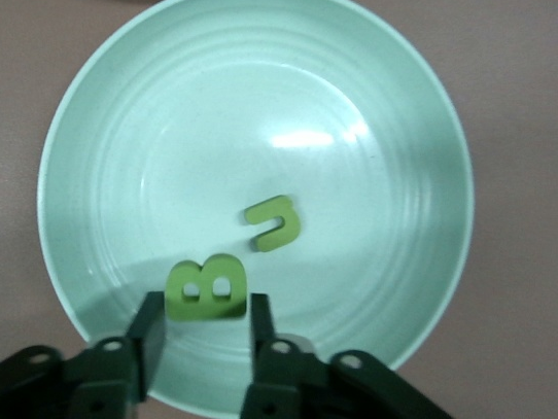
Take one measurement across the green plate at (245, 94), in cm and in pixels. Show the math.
Real size ≈ 19.5 cm
Opposite edges: (45, 148), (471, 186)
Size in the image = √((471 − 45)² + (186 − 148)²) = 428 px
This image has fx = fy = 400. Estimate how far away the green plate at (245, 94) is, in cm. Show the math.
Depth = focal length × real size ÷ size in the image = 400 × 19.5 ÷ 428 = 18.2 cm
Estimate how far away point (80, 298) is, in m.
0.174
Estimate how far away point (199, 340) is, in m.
0.193
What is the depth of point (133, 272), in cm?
19.2
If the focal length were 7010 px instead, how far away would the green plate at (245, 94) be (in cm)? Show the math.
Depth = focal length × real size ÷ size in the image = 7010 × 19.5 ÷ 428 = 319.4 cm
